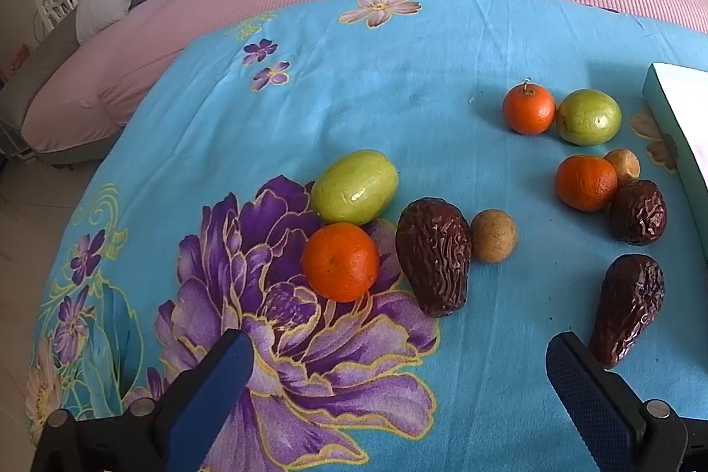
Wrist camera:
width of the small brown fruit seen at 494,237 in scene: 0.022 metres
gripper opening for the big orange seen at 341,255: 0.037 metres
the green fruit seen at 357,185 measured width: 0.047 metres
d(the big orange seen at 341,255, the small brown fruit seen at 494,237): 0.071 metres
